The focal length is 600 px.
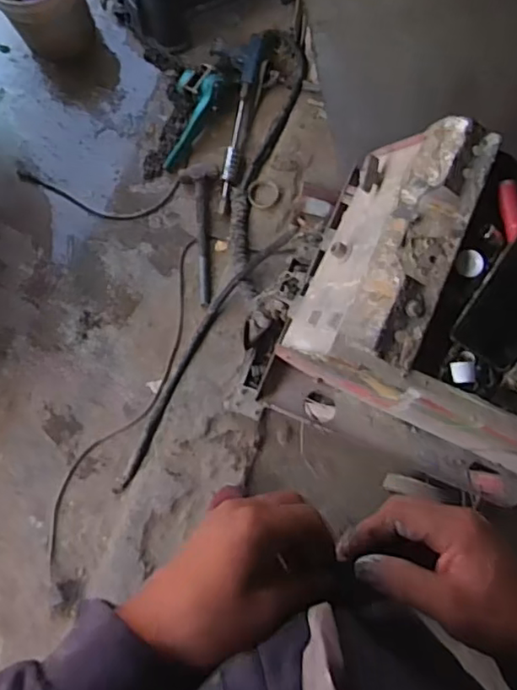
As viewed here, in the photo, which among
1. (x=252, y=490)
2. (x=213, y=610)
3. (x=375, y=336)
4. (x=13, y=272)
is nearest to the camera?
(x=213, y=610)

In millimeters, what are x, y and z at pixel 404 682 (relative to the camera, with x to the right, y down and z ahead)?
(83, 185, 367)

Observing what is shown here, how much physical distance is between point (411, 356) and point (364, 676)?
36.9 cm

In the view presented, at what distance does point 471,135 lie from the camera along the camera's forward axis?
0.693 m

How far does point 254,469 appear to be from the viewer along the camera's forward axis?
4.961ft

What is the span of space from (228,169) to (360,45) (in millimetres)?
542

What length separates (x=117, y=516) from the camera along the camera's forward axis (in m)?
1.509

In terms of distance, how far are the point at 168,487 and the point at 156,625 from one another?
3.742 ft

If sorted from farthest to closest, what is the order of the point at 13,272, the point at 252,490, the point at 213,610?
the point at 13,272, the point at 252,490, the point at 213,610

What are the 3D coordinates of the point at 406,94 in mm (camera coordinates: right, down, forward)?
(315, -531, 1191)

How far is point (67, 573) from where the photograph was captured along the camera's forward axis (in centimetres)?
151.4

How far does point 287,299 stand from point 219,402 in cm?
64.6

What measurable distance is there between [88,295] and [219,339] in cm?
38.0

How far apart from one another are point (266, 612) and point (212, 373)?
1.165 metres

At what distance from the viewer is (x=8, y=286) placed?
163.4cm

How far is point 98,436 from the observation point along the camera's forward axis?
154.9 centimetres

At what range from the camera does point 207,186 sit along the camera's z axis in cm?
162.1

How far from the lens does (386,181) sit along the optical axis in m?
0.844

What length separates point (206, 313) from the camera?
62.21 inches

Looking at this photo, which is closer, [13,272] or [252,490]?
[252,490]

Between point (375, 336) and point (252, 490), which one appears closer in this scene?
point (375, 336)

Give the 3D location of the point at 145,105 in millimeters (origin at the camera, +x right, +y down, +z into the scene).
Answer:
(-336, -716, 1695)
